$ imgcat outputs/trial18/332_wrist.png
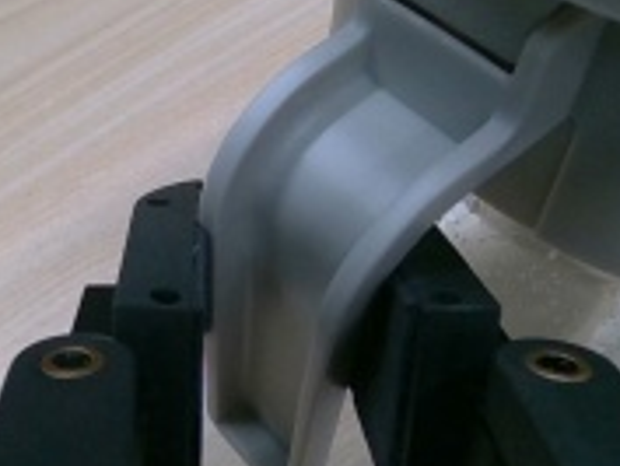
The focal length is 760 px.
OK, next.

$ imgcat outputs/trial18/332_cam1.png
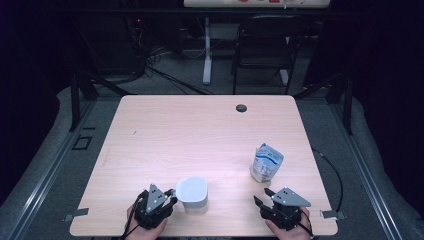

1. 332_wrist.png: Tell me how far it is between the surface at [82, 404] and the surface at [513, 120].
My estimate is 0.051 m.
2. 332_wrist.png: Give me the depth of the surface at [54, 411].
0.066 m.
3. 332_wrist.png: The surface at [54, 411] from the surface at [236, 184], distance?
I get 0.037 m.
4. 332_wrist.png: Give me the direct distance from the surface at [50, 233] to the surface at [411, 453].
It's about 0.123 m.
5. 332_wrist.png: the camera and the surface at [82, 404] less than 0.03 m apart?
nope
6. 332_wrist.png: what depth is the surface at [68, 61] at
0.213 m, roughly.
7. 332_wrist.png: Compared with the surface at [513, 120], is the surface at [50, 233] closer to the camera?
nope
